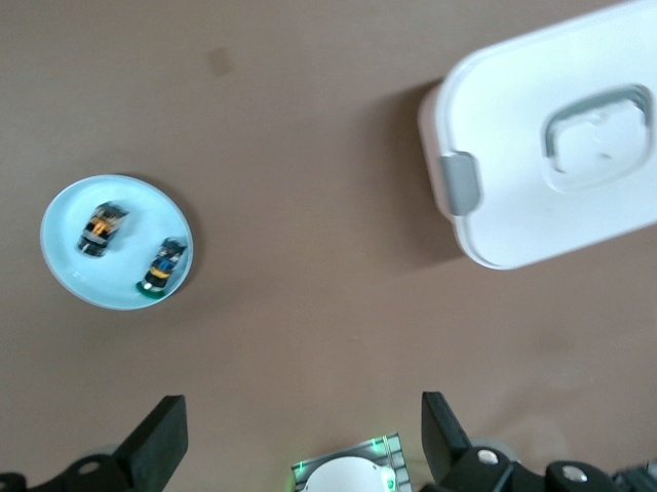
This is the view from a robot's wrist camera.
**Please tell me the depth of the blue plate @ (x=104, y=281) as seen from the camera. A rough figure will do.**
22 inches.

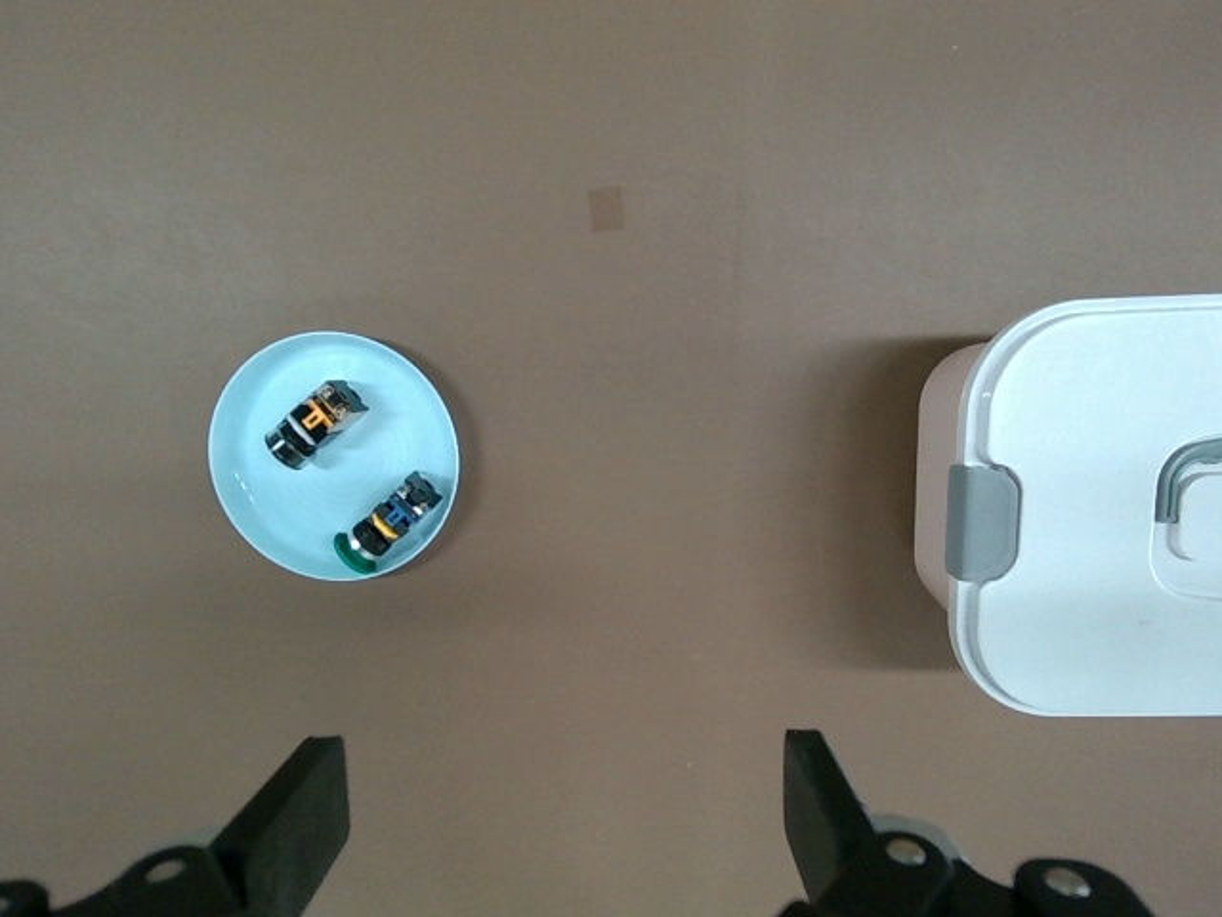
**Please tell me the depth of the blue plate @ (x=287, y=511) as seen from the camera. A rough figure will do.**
22 inches.

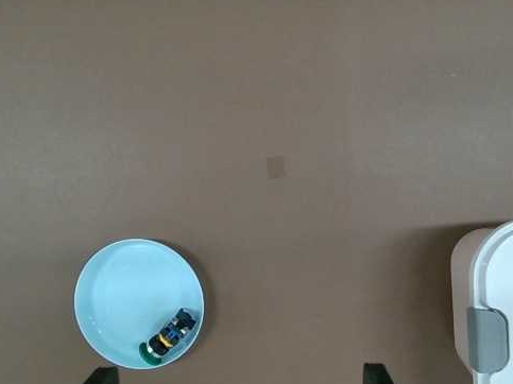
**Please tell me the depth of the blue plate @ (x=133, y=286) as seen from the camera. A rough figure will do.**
23 inches.

